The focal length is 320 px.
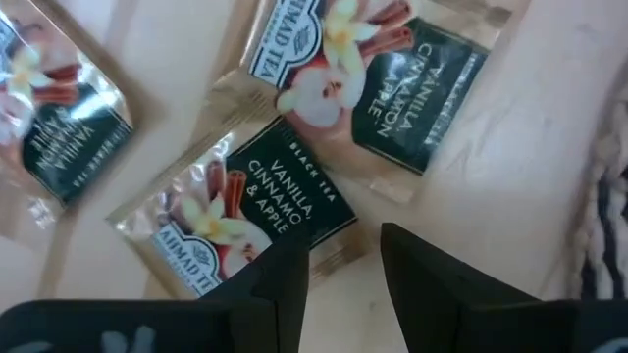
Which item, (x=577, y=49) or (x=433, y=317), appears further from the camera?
(x=577, y=49)

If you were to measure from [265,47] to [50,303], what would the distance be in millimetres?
88

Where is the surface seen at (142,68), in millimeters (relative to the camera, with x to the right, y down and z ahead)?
(-62, -40, 114)

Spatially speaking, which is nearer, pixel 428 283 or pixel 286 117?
pixel 428 283

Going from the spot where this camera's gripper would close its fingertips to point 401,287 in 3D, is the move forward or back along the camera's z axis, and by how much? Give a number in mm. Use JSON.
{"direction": "back", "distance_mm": 23}

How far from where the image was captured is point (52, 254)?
0.415 ft

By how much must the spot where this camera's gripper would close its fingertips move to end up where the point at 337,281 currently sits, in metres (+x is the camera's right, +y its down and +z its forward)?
(-0.003, 0.018, 0.003)

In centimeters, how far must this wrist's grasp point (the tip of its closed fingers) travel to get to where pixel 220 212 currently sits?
4.4

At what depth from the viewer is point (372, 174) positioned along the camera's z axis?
105 millimetres

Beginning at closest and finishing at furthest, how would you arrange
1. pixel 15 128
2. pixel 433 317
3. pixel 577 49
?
pixel 433 317
pixel 577 49
pixel 15 128

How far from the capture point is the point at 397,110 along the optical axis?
100 mm

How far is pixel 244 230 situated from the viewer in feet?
0.36

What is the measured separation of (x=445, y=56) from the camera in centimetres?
9.7

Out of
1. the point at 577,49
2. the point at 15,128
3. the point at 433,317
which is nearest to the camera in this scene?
the point at 433,317

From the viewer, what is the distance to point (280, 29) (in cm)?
10.0

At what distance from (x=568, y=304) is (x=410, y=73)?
7.7cm

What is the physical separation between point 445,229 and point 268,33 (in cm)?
8.6

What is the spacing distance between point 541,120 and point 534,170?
0.62 inches

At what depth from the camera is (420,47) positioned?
0.10 meters

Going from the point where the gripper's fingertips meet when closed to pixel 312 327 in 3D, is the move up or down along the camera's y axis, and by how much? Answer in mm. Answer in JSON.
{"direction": "down", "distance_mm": 36}

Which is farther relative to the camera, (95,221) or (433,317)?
(95,221)

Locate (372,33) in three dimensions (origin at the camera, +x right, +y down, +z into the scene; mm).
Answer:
(18, -45, 97)

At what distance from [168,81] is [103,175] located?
44 mm

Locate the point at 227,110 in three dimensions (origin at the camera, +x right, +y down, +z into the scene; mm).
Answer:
(-30, -23, 108)

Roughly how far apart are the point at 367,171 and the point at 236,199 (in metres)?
0.04

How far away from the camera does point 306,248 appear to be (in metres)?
0.09

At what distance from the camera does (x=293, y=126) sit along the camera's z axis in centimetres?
10.4
